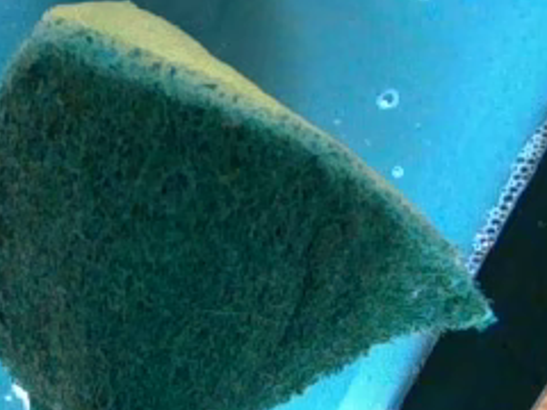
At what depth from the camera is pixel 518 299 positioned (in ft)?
0.643

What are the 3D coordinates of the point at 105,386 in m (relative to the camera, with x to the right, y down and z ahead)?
(-0.018, 0.020, 0.079)

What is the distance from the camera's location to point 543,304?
0.619ft

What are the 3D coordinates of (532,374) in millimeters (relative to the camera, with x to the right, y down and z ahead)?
(59, 40, 186)

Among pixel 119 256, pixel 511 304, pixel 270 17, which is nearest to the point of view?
pixel 119 256

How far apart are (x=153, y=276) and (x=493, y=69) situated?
5.32 inches

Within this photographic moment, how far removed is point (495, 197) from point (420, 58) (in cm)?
4.4

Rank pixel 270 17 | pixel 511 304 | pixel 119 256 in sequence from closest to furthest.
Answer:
pixel 119 256
pixel 270 17
pixel 511 304

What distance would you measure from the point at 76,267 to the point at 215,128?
2.2cm

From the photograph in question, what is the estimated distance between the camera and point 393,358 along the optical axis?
218mm

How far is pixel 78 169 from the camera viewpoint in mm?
82

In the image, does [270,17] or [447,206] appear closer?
[270,17]

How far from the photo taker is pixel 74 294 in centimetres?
8.1

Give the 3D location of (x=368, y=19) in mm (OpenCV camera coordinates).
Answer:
(21, -43, 180)

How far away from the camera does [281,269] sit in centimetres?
8.5

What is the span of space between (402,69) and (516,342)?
0.236 ft

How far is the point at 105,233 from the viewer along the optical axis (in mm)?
81

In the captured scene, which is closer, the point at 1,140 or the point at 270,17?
the point at 1,140

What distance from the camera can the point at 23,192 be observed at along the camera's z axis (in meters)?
0.085

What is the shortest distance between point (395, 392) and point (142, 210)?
0.520 ft

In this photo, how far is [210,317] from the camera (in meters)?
0.082

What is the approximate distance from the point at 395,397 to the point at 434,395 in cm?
1.4

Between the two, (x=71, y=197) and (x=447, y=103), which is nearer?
(x=71, y=197)
